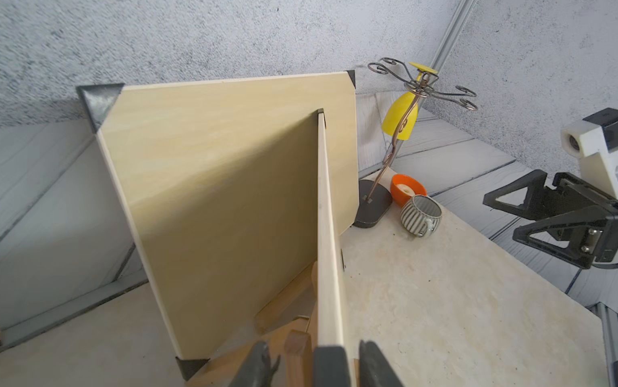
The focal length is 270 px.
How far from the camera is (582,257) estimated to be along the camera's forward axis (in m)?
0.29

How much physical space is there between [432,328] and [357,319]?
0.507ft

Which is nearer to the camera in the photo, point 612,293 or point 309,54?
point 309,54

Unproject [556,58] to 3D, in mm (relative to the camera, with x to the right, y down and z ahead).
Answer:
(635, -325, 700)

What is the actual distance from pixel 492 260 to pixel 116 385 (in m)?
0.85

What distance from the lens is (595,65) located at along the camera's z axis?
2.177 ft

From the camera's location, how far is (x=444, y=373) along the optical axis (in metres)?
0.46

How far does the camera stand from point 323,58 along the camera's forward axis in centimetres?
50.5

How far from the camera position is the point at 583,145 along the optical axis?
10.95 inches

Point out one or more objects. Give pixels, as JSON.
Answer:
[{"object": "easel post", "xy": [296, 358]}]

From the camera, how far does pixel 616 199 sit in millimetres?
287

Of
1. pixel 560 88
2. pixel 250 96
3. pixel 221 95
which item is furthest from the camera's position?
pixel 560 88

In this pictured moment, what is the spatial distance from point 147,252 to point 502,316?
705 mm

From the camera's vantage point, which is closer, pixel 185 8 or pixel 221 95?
pixel 221 95

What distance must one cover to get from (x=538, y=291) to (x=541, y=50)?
23.15 inches

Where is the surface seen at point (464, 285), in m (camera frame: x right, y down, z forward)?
(0.366, 0.201, 0.637)

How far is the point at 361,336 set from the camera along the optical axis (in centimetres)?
46.8

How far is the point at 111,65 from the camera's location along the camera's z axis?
28.0 cm
